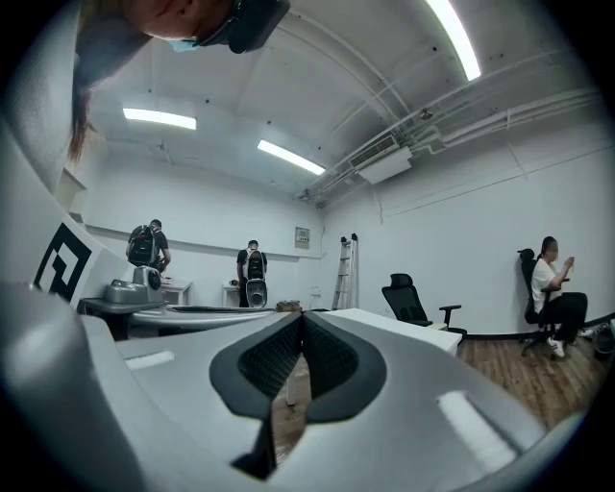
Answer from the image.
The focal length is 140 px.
range to point (339, 184): 3.34 m
closest between point (355, 174) and point (322, 297): point (355, 174)
point (228, 247) z distance from camera: 2.54 m
